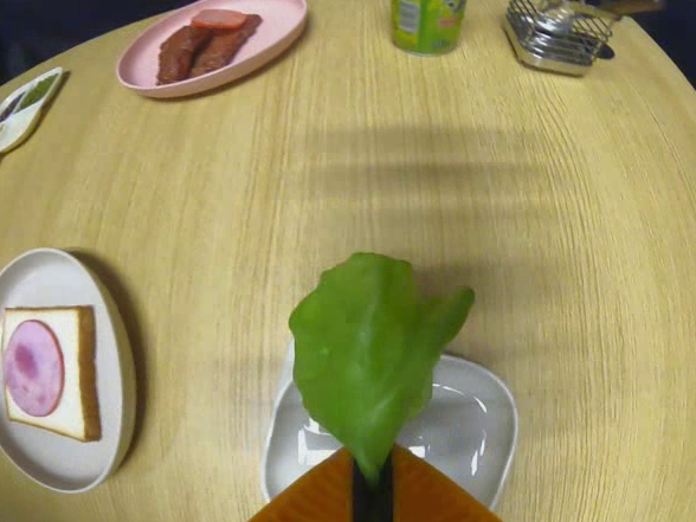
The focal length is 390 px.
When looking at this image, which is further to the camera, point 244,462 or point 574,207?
point 574,207

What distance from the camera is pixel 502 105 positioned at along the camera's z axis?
27.7cm

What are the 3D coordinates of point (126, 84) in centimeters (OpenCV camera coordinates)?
(-21.4, -19.7, 29.0)

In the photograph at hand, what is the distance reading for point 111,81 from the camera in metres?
0.352

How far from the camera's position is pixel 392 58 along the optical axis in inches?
12.11

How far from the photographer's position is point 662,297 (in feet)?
0.680

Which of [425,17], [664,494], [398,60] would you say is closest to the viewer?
[664,494]

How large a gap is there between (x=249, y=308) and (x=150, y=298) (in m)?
0.075

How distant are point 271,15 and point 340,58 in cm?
13.3

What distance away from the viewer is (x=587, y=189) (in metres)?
0.243

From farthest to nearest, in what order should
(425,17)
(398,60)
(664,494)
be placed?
(398,60) → (425,17) → (664,494)

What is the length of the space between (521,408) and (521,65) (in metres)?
0.336

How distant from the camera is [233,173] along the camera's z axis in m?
0.271

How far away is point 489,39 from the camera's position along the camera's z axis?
316mm

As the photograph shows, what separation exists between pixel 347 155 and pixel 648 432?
305 millimetres

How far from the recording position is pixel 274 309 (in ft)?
0.756

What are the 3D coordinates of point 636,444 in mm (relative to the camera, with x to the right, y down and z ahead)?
(186, 133, 173)

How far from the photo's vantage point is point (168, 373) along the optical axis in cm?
22.1

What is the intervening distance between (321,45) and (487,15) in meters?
0.197

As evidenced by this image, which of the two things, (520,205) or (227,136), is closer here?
(520,205)

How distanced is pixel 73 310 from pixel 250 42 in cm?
32.8

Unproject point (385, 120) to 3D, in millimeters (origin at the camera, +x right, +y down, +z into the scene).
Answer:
(27, -124, 278)

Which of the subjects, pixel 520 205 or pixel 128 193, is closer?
pixel 520 205
